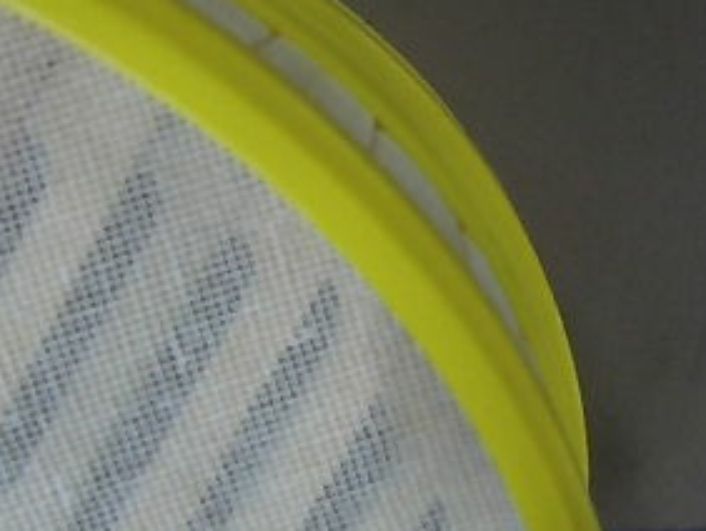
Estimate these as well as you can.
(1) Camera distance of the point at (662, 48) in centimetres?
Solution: 23.5
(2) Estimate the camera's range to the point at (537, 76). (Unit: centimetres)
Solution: 23.7
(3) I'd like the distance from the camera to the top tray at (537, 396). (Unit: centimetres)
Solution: 12.2
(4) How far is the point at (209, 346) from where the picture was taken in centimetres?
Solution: 16.2
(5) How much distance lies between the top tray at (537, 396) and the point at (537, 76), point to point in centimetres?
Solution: 12.8
